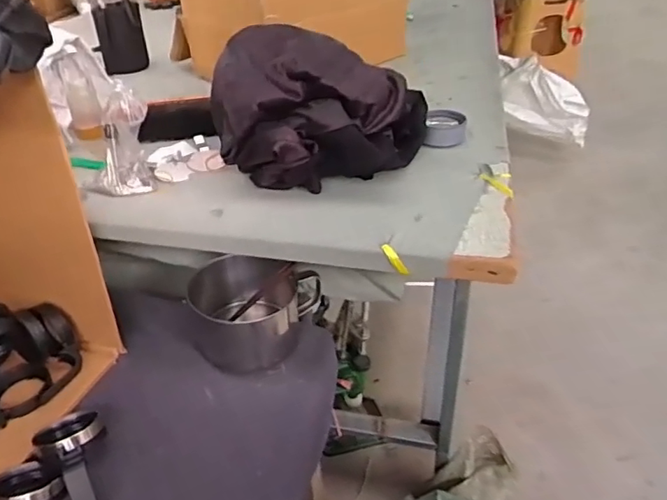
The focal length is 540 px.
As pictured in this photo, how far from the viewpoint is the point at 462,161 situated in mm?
739

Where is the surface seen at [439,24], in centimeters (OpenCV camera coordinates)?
(22.3, -47.7, 115.6)

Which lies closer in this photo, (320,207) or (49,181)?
(49,181)

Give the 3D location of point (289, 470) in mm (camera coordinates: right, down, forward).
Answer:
(-49, 242, 600)

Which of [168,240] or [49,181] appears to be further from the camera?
[168,240]

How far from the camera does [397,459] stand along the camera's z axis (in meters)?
1.13

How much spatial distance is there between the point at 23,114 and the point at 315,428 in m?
0.47

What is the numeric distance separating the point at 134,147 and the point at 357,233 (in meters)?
0.32

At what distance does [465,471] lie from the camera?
973 millimetres

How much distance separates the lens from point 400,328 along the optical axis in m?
1.17

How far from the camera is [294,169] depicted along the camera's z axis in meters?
0.63

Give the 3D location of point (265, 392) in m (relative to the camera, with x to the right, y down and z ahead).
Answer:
(-0.078, 0.163, 0.621)

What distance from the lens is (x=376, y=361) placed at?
1255 millimetres

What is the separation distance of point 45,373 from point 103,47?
687 millimetres

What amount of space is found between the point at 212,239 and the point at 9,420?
1.014ft

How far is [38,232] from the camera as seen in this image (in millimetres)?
610

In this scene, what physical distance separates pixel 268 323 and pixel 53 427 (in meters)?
0.27

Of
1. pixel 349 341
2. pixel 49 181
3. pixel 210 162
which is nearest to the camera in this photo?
pixel 49 181

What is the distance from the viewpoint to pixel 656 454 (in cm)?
119.4

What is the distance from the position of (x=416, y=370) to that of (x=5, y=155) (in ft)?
2.96

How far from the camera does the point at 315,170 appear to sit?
24.91 inches

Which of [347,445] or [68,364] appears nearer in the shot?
[68,364]

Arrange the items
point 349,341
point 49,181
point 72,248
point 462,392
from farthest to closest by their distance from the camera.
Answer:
point 462,392 → point 349,341 → point 72,248 → point 49,181
